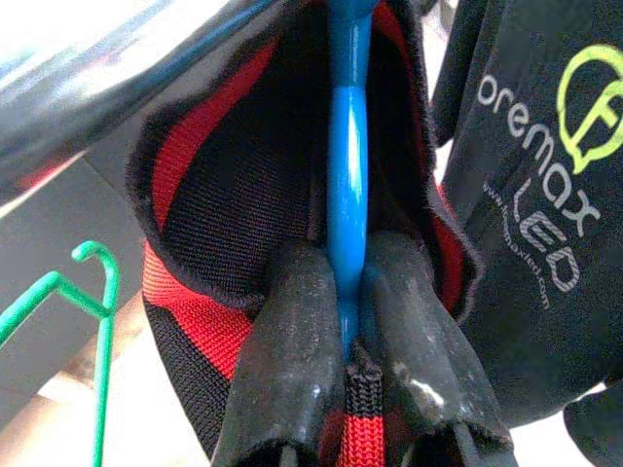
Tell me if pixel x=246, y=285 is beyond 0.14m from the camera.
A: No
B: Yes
A: No
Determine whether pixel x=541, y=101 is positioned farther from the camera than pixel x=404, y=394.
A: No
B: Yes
B: Yes
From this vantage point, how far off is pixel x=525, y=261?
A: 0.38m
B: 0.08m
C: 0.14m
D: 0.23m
A: 0.38m
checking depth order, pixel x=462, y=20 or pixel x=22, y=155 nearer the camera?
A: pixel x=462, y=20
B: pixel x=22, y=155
B: pixel x=22, y=155
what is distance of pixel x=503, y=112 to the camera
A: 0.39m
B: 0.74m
A: 0.39m
